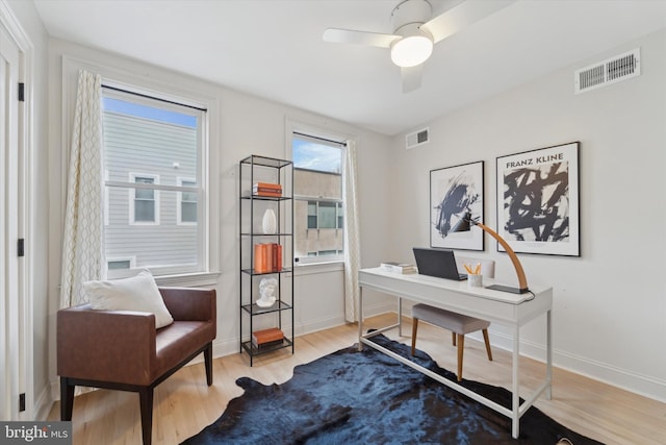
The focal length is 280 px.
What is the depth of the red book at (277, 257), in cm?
271.7
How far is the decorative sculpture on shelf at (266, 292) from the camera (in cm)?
272.7
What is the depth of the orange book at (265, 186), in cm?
267.8
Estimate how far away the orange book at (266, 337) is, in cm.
270.9
